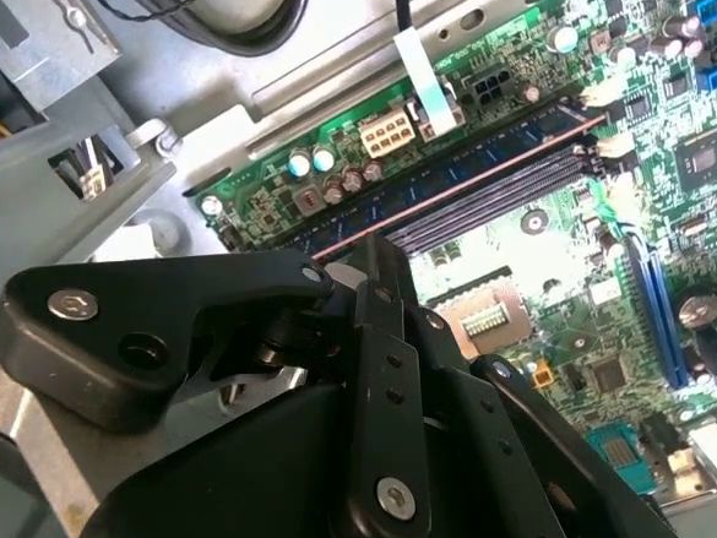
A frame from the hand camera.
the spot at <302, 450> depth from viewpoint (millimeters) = 72
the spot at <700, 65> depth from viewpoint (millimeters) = 179
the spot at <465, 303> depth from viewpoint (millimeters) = 231
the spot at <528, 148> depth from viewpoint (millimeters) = 164
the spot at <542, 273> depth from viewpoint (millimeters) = 225
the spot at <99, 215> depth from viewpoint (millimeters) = 148
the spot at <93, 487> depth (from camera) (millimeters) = 58
